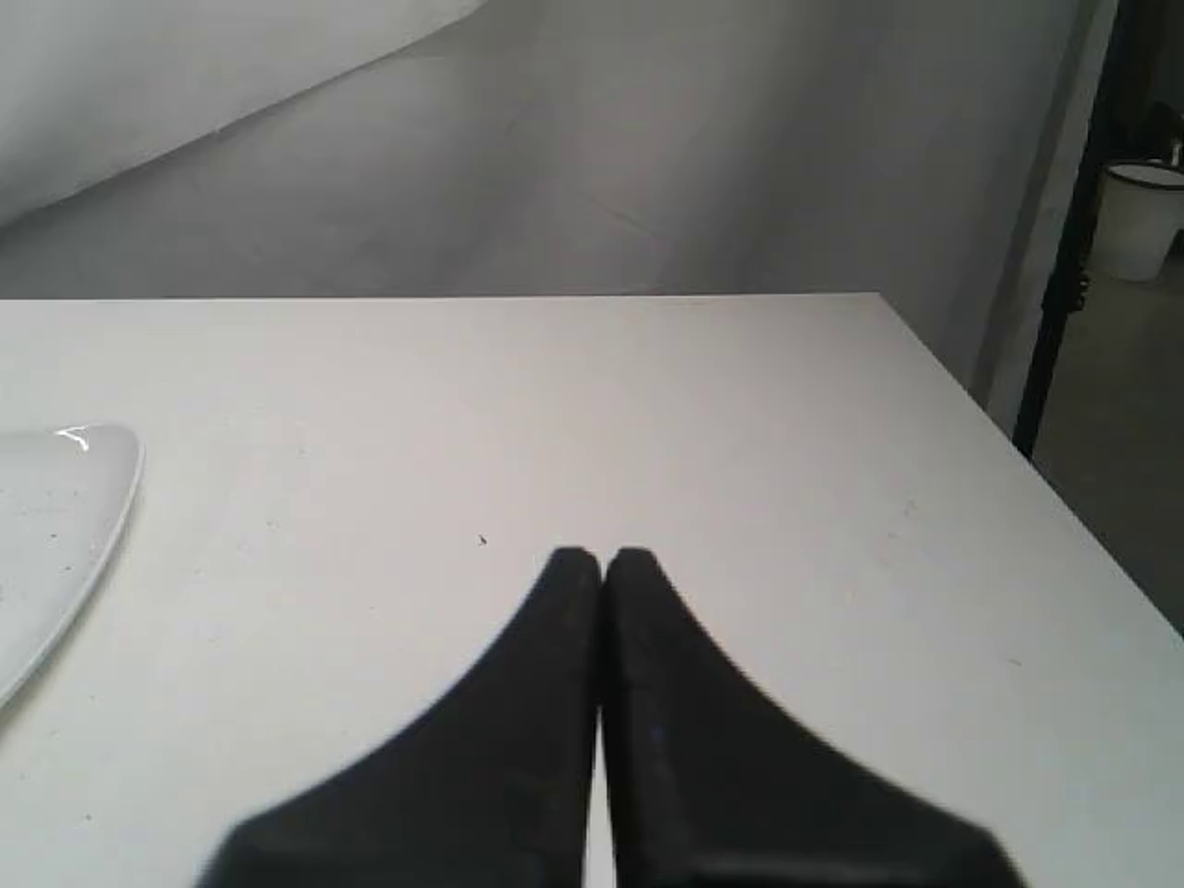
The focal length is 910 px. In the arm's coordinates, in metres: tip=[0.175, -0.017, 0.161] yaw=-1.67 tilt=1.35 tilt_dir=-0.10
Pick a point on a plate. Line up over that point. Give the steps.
Plate: at (67, 480)
Going straight down, the gripper lands: below the picture
Offset right in the picture ≈ -0.253 m
Offset up in the picture ≈ 0.280 m
Picture right, in the arm's axes = (cos(yaw), sin(yaw)) = (cos(-1.67), sin(-1.67)) = (-0.099, -0.995)
Picture up, in the arm's axes = (-sin(yaw), cos(yaw)) = (0.995, -0.099)
Move = offset right · picture right + offset up · picture up = -0.253 · (-0.099, -0.995) + 0.280 · (0.995, -0.099) = (0.304, 0.224) m
New position = tip + move = (0.175, -0.017) + (0.304, 0.224) = (0.479, 0.207) m
Distance to move = √(0.304² + 0.224²) = 0.378 m
Lined up before moving (within 0.02 m)? 0.378 ≥ 0.02, so no
